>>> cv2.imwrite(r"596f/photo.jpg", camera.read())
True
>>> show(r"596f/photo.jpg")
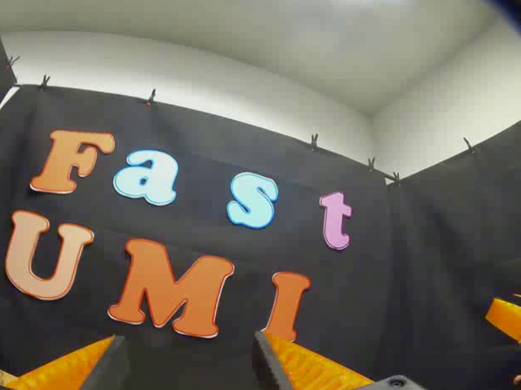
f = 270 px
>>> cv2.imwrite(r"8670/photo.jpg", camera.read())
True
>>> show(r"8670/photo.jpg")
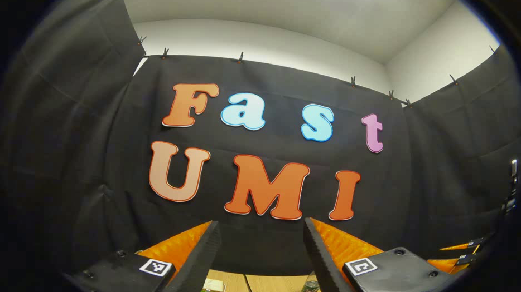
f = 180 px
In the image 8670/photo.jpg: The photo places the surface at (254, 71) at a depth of 106 centimeters.
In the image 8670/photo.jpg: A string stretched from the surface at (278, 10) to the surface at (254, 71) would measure 213 centimeters.
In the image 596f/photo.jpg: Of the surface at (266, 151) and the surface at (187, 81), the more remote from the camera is the surface at (187, 81).
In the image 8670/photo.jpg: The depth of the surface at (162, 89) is 96 centimeters.
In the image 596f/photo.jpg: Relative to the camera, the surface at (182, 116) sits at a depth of 114 centimeters.
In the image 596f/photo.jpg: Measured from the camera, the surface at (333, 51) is 255 centimeters away.
